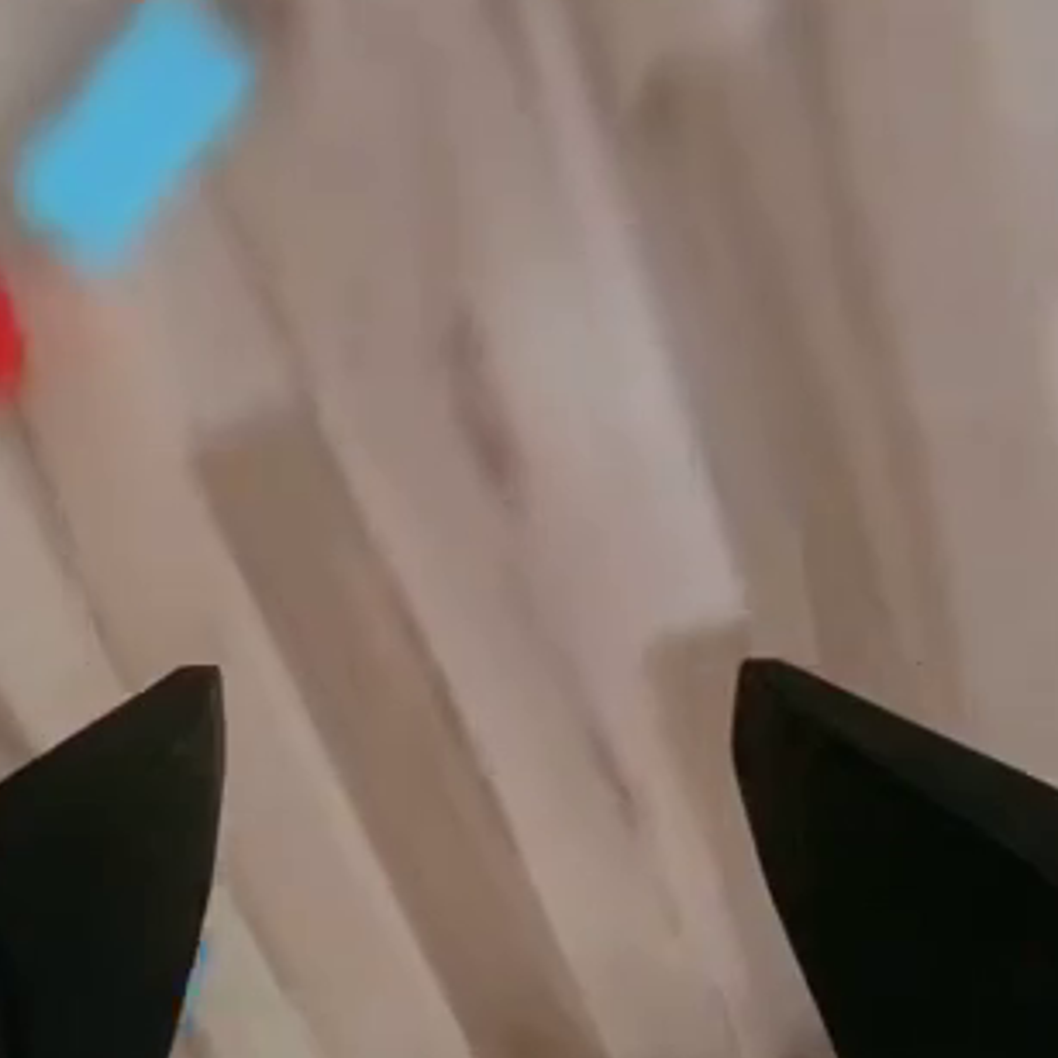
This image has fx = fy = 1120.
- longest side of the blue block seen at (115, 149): 6.6 centimetres
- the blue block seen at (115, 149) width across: 3.1 centimetres
